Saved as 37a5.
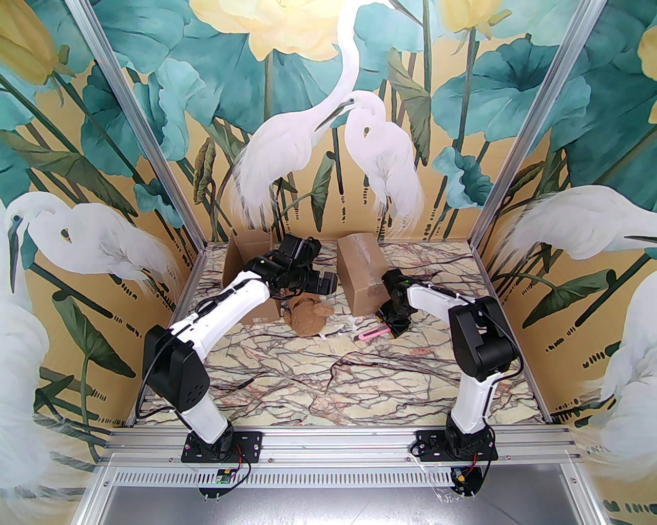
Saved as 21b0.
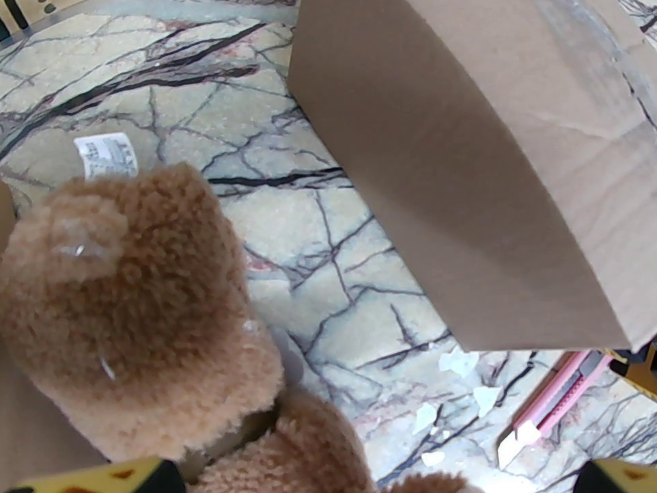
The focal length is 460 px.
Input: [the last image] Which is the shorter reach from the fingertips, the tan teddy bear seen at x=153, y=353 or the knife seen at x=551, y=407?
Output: tan teddy bear
